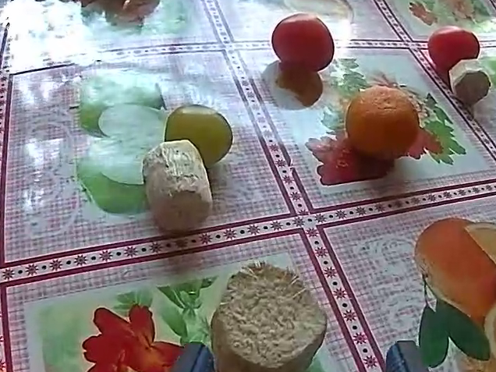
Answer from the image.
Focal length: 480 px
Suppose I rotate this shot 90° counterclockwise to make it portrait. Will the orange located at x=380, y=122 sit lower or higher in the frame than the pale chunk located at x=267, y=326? higher
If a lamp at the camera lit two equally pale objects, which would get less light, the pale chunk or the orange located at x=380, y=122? the orange
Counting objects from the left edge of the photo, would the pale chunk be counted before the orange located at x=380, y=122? yes
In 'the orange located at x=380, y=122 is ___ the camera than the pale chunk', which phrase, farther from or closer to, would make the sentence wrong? closer to
